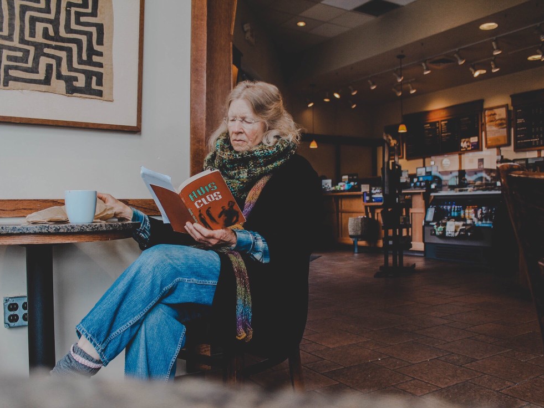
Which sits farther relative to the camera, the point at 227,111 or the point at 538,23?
the point at 538,23

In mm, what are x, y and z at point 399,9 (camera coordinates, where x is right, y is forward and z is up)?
(1890, 7030, 2889)

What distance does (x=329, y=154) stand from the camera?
36.4ft

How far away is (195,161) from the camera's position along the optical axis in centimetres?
238

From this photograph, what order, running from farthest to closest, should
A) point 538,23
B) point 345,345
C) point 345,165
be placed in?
point 345,165
point 538,23
point 345,345

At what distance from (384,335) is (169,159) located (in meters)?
1.70

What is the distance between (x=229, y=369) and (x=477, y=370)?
1.41 metres

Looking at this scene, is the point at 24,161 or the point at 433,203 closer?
the point at 24,161

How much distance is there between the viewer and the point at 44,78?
6.67 ft

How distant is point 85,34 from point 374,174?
413 inches

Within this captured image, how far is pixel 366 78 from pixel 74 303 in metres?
7.68

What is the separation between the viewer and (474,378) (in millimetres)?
2204

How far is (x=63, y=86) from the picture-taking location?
2076mm

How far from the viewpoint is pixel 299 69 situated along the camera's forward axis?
8969mm

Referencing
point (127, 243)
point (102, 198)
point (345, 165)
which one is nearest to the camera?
point (102, 198)

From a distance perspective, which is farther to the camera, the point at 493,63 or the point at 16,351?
the point at 493,63

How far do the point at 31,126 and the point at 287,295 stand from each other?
1350mm

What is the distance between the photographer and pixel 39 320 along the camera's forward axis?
1.67 meters

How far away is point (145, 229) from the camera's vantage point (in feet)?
5.88

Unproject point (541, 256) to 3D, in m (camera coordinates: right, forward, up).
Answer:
(0.36, 0.64, -0.07)

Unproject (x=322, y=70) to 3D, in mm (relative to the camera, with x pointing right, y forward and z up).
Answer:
(898, 8435, 2377)

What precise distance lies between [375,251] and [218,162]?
6171 millimetres

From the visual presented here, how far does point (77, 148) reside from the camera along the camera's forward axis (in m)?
2.12
